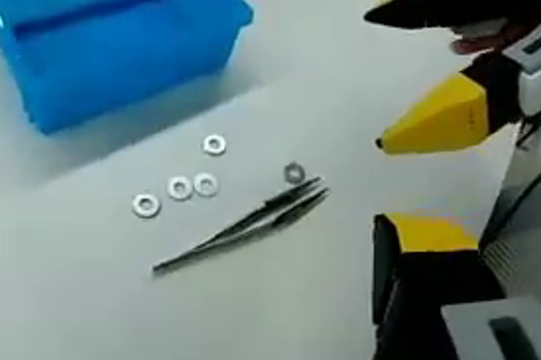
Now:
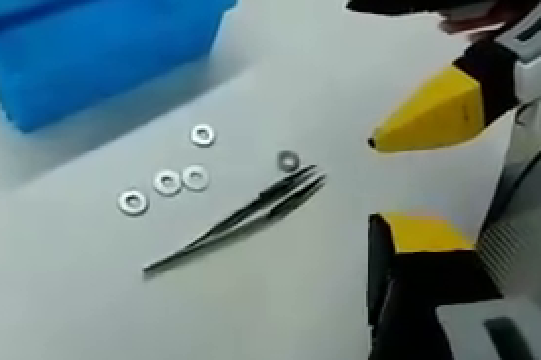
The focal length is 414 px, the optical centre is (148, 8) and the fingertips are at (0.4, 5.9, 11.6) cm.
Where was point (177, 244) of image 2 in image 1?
[187, 245]
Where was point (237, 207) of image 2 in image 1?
[244, 213]
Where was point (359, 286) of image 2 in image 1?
[363, 290]
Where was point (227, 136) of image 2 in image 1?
[237, 147]
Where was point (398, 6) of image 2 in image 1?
[413, 21]
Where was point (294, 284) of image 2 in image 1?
[296, 289]
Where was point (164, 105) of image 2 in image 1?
[179, 115]
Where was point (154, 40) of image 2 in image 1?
[171, 52]
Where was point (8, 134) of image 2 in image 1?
[30, 136]
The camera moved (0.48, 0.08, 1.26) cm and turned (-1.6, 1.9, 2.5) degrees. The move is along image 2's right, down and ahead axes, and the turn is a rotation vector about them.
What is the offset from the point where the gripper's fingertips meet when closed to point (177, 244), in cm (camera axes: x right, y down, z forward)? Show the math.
In image 1: (187, 245)
Lens distortion: too large to triangulate
Depth by eye ≈ 19.3 cm
Right of the camera ≈ 1.6 cm
Down from the camera ≈ 12.5 cm
From the fingertips = (right, down, depth) − fingertips = (1.6, 12.5, 19.3) − (0.4, 5.9, 11.6) = (1.2, 6.6, 7.7) cm
Between the fingers? no
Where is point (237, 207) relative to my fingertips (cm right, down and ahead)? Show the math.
In image 1: (244, 213)
Lens distortion: too large to triangulate
Depth by eye ≈ 21.3 cm
Right of the camera ≈ 5.0 cm
Down from the camera ≈ 11.4 cm
From the fingertips = (right, down, depth) − fingertips = (5.0, 11.4, 21.3) − (0.4, 5.9, 11.6) = (4.6, 5.5, 9.7) cm
Between the fingers? no
